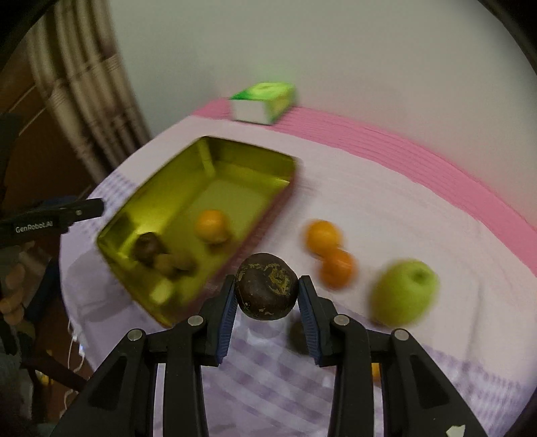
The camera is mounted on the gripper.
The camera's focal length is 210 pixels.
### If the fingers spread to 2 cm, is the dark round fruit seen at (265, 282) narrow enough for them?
no

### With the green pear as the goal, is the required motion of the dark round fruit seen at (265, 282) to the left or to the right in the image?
right

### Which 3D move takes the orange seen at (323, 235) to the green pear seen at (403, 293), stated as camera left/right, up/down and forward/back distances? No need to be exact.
5 cm right, 4 cm down, 7 cm back

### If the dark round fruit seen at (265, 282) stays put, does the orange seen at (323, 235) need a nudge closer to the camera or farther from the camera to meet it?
closer

